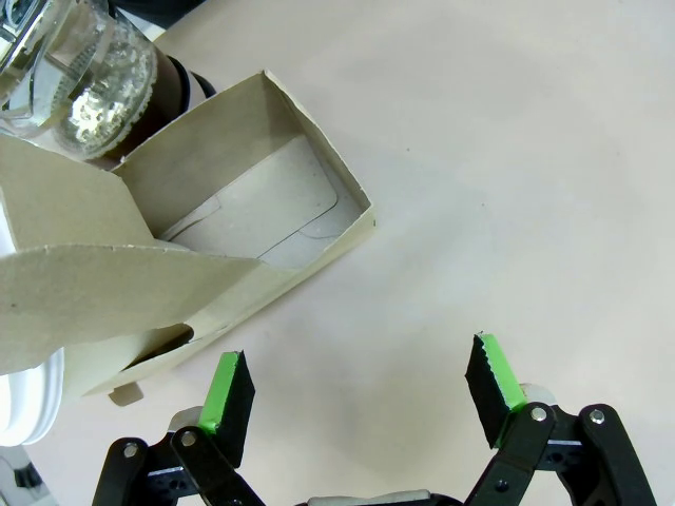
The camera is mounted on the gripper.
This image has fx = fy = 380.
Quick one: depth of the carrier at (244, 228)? Maybe 250 mm.
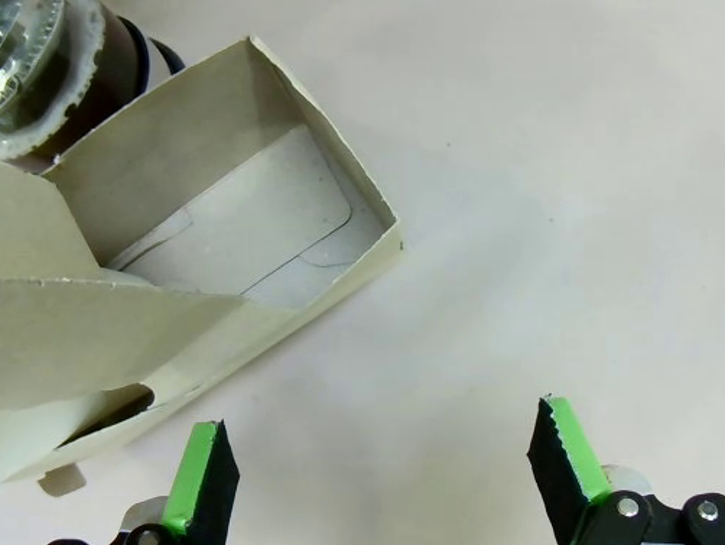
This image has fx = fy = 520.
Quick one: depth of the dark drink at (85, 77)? Maybe 187 mm.
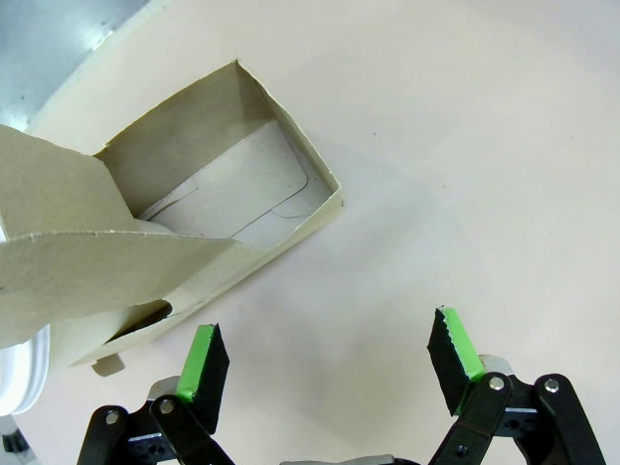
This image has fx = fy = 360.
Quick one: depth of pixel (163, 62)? Maybe 266 mm.
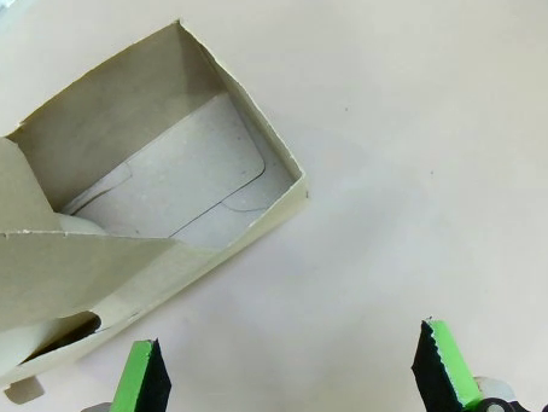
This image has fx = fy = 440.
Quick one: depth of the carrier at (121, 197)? Maybe 253 mm.
